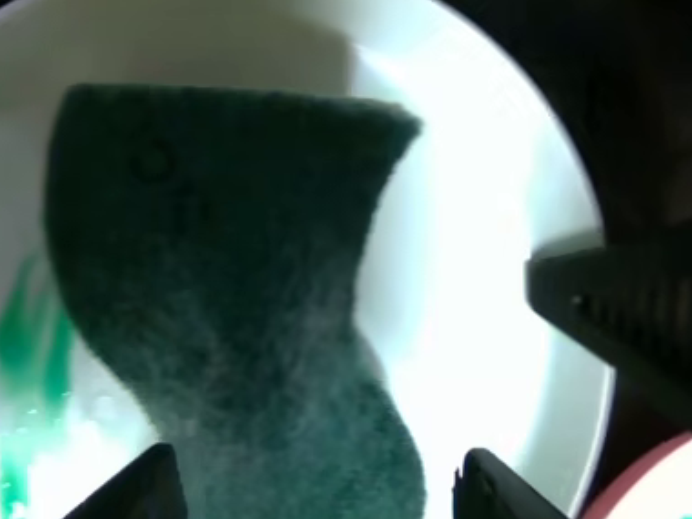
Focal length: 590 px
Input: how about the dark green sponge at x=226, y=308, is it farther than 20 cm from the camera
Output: no
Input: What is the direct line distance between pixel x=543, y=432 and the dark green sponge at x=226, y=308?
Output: Approximately 9.9 cm.
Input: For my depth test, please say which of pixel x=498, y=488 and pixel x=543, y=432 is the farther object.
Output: That's pixel x=543, y=432.
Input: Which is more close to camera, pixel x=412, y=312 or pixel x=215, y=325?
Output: Pretty sure it's pixel x=215, y=325.
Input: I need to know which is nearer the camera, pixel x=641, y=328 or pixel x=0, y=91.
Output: pixel x=0, y=91
